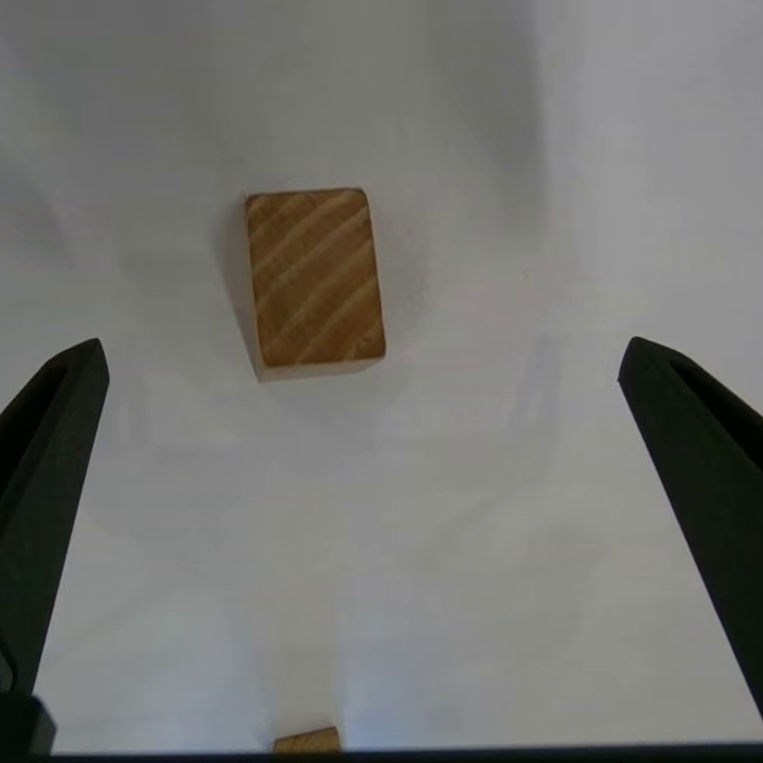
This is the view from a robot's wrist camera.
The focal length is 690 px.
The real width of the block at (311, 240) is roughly 1 in.
